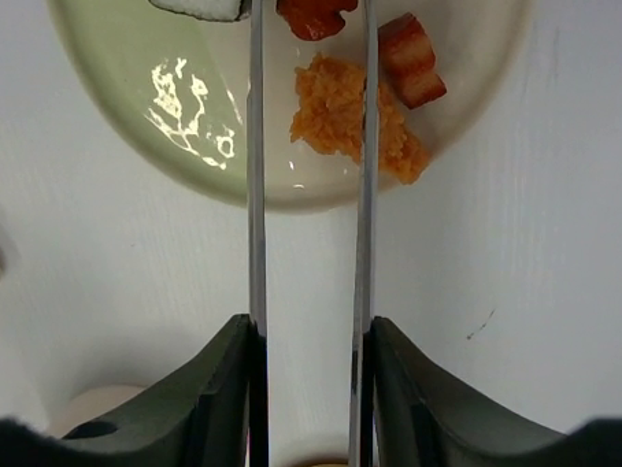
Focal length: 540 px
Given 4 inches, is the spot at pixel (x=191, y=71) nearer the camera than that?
no
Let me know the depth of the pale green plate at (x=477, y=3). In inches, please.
approximately 9.0 inches
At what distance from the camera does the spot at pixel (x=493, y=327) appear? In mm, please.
approximately 298 millimetres
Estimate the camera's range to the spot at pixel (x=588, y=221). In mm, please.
approximately 269 millimetres
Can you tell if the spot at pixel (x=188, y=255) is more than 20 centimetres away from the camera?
yes
